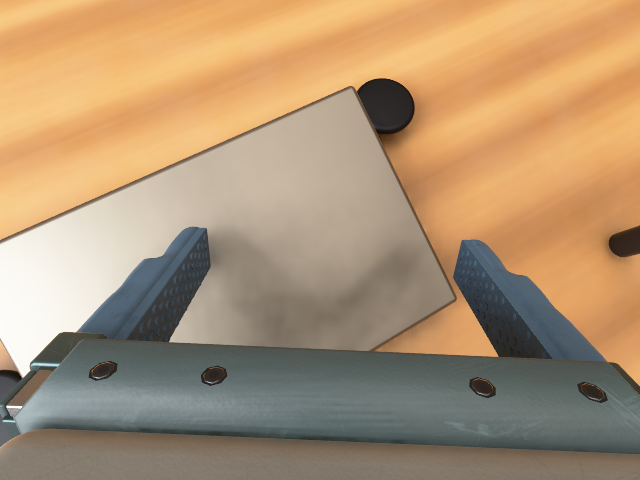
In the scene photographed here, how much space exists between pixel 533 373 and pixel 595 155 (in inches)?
9.70

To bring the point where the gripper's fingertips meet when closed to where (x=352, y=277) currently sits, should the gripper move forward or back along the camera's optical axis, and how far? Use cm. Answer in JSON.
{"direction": "forward", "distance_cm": 2.4}

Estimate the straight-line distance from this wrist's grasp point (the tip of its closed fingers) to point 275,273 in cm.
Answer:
3.4

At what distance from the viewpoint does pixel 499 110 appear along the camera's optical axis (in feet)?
0.838

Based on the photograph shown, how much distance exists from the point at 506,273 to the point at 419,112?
15.5cm

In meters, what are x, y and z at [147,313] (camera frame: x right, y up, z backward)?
(-0.050, -0.021, -0.106)

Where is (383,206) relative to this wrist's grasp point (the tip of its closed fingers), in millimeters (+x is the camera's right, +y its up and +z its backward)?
(27, 23, -28)

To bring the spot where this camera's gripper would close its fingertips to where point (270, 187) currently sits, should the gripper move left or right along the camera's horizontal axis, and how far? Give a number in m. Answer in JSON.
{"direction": "left", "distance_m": 0.030}

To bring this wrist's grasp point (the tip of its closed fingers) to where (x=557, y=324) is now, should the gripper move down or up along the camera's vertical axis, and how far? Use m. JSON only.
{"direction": "down", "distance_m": 0.019}

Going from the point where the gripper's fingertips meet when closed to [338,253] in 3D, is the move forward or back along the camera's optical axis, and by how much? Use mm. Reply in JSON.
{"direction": "forward", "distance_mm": 23}

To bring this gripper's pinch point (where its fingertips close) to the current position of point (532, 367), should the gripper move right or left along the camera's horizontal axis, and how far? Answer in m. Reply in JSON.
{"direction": "right", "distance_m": 0.037}

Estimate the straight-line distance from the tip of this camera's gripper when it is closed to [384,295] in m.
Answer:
0.045

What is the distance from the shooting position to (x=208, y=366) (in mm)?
70

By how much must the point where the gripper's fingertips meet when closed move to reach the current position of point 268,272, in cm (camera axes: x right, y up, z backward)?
(-3.1, -1.0, -1.6)

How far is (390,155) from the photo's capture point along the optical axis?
24.0 cm

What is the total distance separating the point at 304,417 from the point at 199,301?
4.89 inches

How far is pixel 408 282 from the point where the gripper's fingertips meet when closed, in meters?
0.053

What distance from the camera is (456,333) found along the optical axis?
213 mm

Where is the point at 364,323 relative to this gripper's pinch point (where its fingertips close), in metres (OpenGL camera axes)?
(0.017, -0.037, -0.024)

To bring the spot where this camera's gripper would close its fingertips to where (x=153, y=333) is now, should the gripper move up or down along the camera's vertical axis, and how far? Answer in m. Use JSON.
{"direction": "down", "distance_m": 0.022}
